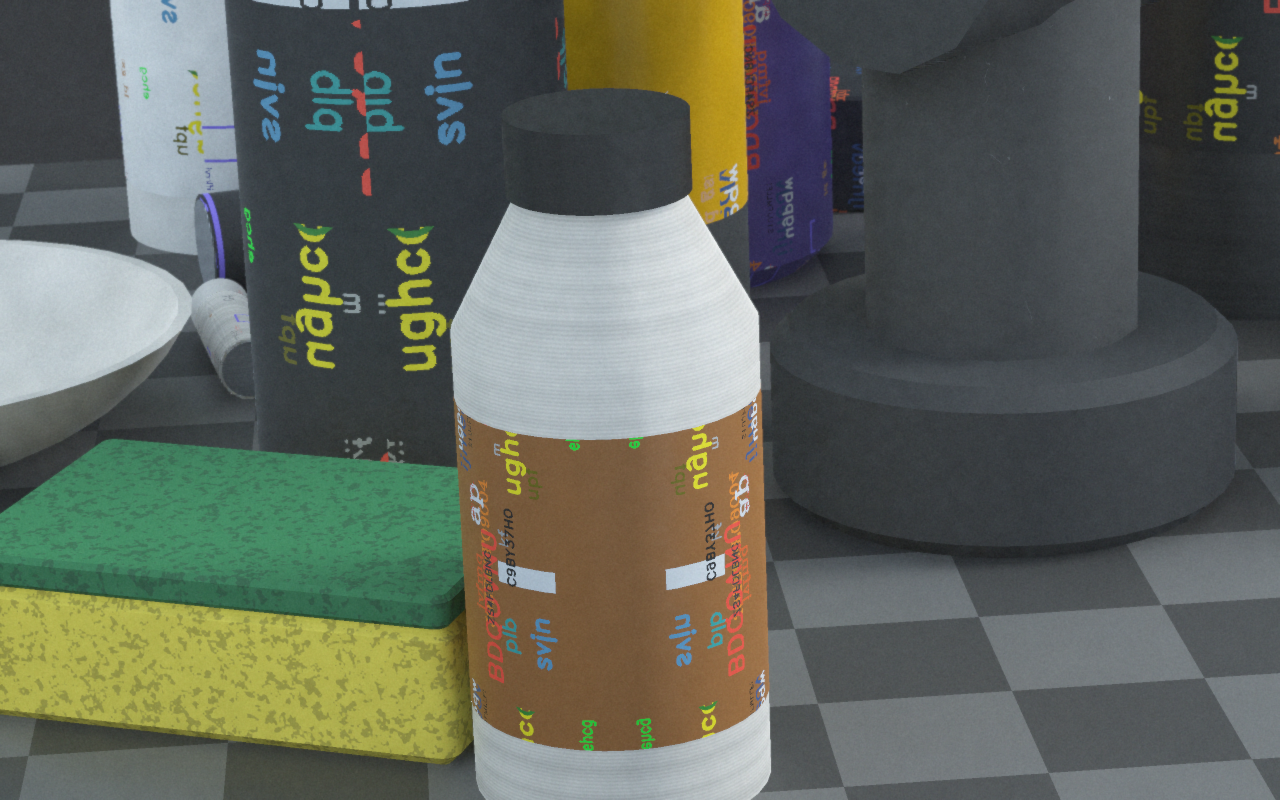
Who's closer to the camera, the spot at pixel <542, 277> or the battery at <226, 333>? spot at pixel <542, 277>
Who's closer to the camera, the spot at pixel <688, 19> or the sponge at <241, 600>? sponge at <241, 600>
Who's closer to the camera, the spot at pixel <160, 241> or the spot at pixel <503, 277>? spot at pixel <503, 277>
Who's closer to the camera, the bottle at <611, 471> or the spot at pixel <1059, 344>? bottle at <611, 471>
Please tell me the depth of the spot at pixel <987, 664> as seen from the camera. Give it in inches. 24.6
